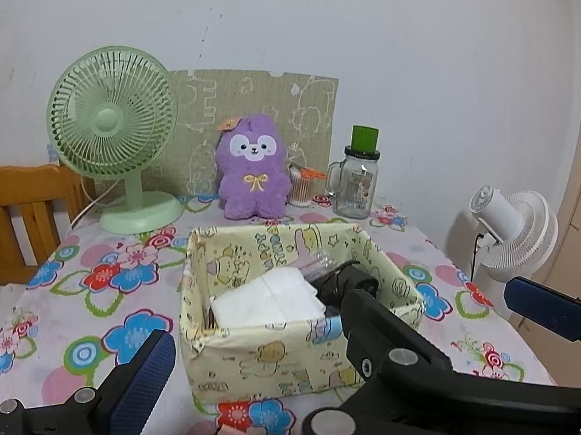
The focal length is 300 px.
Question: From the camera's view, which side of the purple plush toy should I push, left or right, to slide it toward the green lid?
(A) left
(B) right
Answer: A

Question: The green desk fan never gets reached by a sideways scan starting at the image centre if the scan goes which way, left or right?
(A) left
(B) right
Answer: B

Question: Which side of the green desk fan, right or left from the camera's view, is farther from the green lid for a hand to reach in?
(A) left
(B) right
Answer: A

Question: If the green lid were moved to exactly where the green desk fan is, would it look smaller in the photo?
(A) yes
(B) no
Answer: B

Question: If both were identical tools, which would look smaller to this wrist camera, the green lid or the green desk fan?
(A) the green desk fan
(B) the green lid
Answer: B

